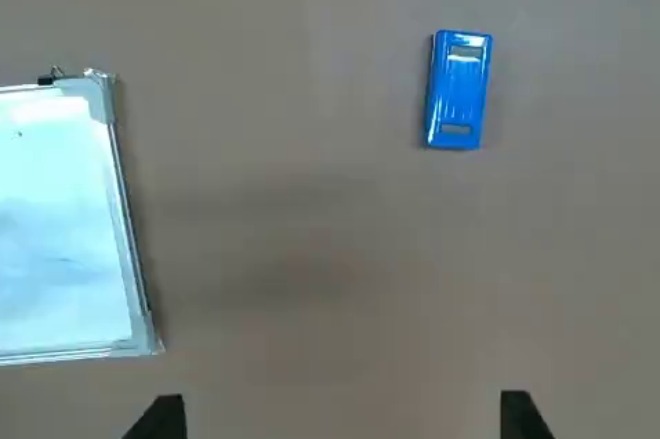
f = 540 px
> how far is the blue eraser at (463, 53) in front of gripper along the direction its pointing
14.3in
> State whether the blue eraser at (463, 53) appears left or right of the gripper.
Right
